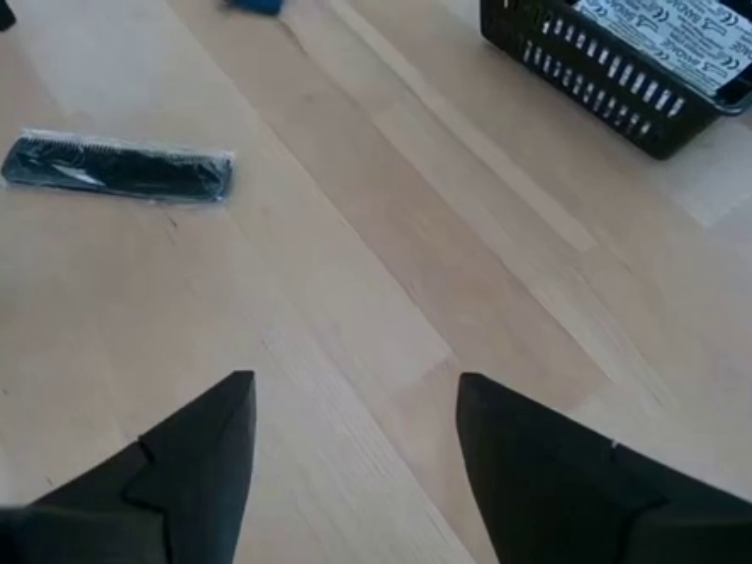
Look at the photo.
### Determine if the end effector, advanced 5.5 in along its pointing direction, would still be short of the black basket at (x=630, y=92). Reply YES or NO.
YES

